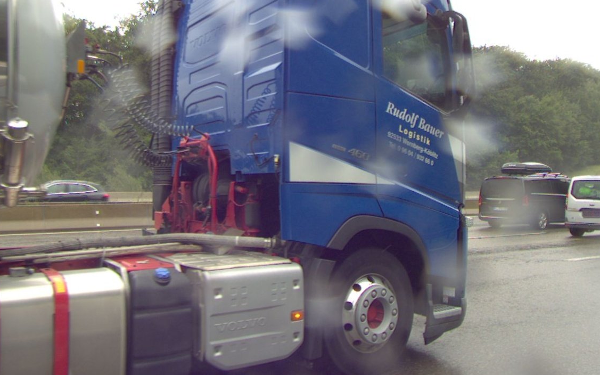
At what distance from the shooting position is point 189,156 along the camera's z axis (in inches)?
164

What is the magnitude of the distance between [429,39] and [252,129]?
185 cm

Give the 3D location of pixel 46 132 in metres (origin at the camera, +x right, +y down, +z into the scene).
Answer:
(-1.79, -0.37, 3.51)

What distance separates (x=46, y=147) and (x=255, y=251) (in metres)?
1.65

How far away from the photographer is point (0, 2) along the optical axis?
279cm

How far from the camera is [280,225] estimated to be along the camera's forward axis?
3.58 meters

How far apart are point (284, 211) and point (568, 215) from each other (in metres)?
15.1

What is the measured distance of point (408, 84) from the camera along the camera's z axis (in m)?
4.31

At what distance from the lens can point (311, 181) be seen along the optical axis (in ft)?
12.3

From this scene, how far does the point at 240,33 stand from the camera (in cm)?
363

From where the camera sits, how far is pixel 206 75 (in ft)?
13.1

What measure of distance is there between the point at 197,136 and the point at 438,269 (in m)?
2.34

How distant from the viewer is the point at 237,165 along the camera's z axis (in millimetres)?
3637

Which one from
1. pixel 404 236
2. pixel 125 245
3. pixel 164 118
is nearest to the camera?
pixel 125 245

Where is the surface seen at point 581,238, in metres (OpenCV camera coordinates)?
(7.80, 1.38, 15.79)

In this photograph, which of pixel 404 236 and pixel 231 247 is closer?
pixel 231 247

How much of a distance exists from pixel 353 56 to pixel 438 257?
183cm

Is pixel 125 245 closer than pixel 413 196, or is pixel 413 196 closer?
pixel 125 245

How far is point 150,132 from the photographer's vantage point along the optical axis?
469 centimetres

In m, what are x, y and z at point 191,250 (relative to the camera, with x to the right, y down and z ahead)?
(-0.76, 0.42, 3.63)

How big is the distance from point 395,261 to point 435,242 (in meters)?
0.47

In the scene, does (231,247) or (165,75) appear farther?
(165,75)

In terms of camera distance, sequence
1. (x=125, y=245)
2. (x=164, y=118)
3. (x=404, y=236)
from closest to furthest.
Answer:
(x=125, y=245), (x=404, y=236), (x=164, y=118)
